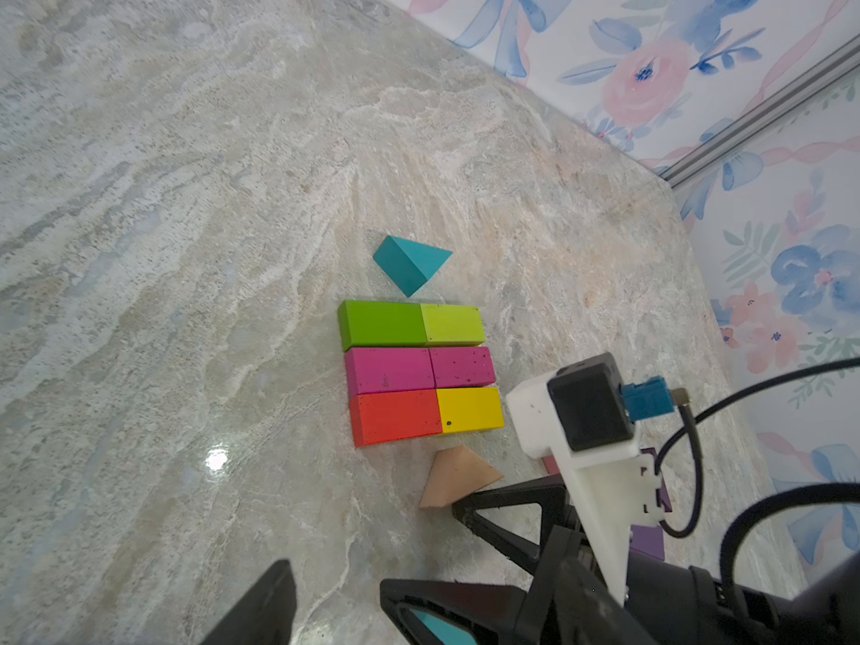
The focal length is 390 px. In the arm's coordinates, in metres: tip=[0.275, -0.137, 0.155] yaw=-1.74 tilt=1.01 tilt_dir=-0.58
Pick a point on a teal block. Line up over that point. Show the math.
Teal block: pixel (411, 261)
Going straight down, the gripper lands at: (282, 554)
Error right in the image ≈ 0.057 m
Error up in the image ≈ 0.178 m
Image right, in the arm's axes = (cos(yaw), sin(yaw)) = (cos(-1.74), sin(-1.74)) = (-0.168, -0.986)
Image up, in the arm's axes = (-sin(yaw), cos(yaw)) = (0.986, -0.168)
Move = error right × image right + error up × image up = 0.057 × (-0.168, -0.986) + 0.178 × (0.986, -0.168) = (0.166, -0.086) m
Target = tip + move = (0.275, -0.137) + (0.166, -0.086) = (0.441, -0.223) m
Length of the move = √(0.166² + (-0.086)²) = 0.187 m
Lined up before moving (within 0.02 m)? 0.187 ≥ 0.02, so no
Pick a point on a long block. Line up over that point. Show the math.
Long block: pixel (388, 416)
Going straight down, the gripper lands at: (282, 554)
Error right in the image ≈ 0.051 m
Error up in the image ≈ 0.075 m
Image right, in the arm's axes = (cos(yaw), sin(yaw)) = (cos(-1.74), sin(-1.74)) = (-0.168, -0.986)
Image up, in the arm's axes = (-sin(yaw), cos(yaw)) = (0.986, -0.168)
Move = error right × image right + error up × image up = 0.051 × (-0.168, -0.986) + 0.075 × (0.986, -0.168) = (0.065, -0.063) m
Target = tip + move = (0.275, -0.137) + (0.065, -0.063) = (0.340, -0.200) m
Length of the move = √(0.065² + (-0.063)²) = 0.091 m
Lined up before moving (within 0.02 m)? 0.091 ≥ 0.02, so no
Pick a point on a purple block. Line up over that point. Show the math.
Purple block: pixel (385, 370)
Going straight down, the gripper lands at: (282, 554)
Error right in the image ≈ 0.047 m
Error up in the image ≈ 0.102 m
Image right, in the arm's axes = (cos(yaw), sin(yaw)) = (cos(-1.74), sin(-1.74)) = (-0.168, -0.986)
Image up, in the arm's axes = (-sin(yaw), cos(yaw)) = (0.986, -0.168)
Move = error right × image right + error up × image up = 0.047 × (-0.168, -0.986) + 0.102 × (0.986, -0.168) = (0.093, -0.063) m
Target = tip + move = (0.275, -0.137) + (0.093, -0.063) = (0.368, -0.200) m
Length of the move = √(0.093² + (-0.063)²) = 0.112 m
Lined up before moving (within 0.02 m)? 0.112 ≥ 0.02, so no
